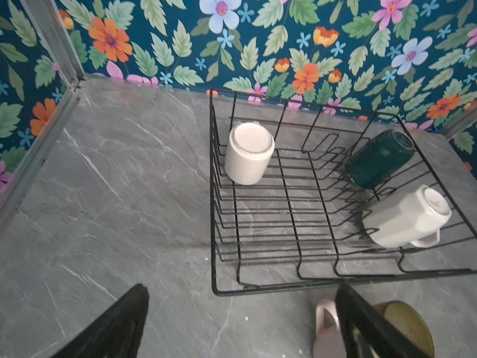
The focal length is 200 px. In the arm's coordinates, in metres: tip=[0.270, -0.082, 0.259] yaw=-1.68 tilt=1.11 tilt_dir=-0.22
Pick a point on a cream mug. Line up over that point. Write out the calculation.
Cream mug: pixel (249, 153)
Spot straight below the gripper: (208, 322)
Error right in the picture ≈ 0.036 m
Error up in the picture ≈ 0.218 m
Picture right, in the arm's axes = (cos(yaw), sin(yaw)) = (cos(-1.68), sin(-1.68)) = (-0.109, -0.994)
Picture up, in the arm's axes = (-sin(yaw), cos(yaw)) = (0.994, -0.109)
Move = error right × picture right + error up × picture up = 0.036 × (-0.109, -0.994) + 0.218 × (0.994, -0.109) = (0.213, -0.060) m
Target = tip + move = (0.270, -0.082) + (0.213, -0.060) = (0.483, -0.142) m
Length of the move = √(0.213² + (-0.060)²) = 0.221 m
Already lined up (within 0.02 m)? 0.221 ≥ 0.02, so no
